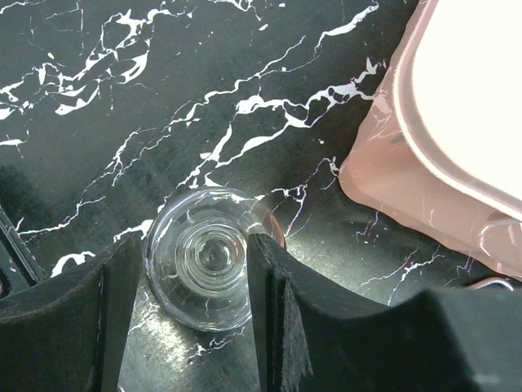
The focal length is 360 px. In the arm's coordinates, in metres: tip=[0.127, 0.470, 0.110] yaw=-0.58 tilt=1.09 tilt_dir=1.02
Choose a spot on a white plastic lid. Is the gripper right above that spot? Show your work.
White plastic lid: pixel (482, 139)
Where the gripper would land: (205, 253)
Error right in the picture ≈ 0.087 m
Error up in the picture ≈ 0.022 m
Picture right, in the arm's axes = (cos(yaw), sin(yaw)) = (cos(-0.58), sin(-0.58)) = (0.836, -0.548)
Picture up, in the arm's axes = (-sin(yaw), cos(yaw)) = (0.548, 0.836)
Move = error right * picture right + error up * picture up = 0.087 * (0.836, -0.548) + 0.022 * (0.548, 0.836) = (0.085, -0.029) m
Goal = tip + move = (0.127, 0.470) + (0.085, -0.029) = (0.212, 0.441) m
Distance to move = sqrt(0.085^2 + (-0.029)^2) = 0.090 m
Lined up (within 0.02 m)? 0.090 >= 0.02, so no
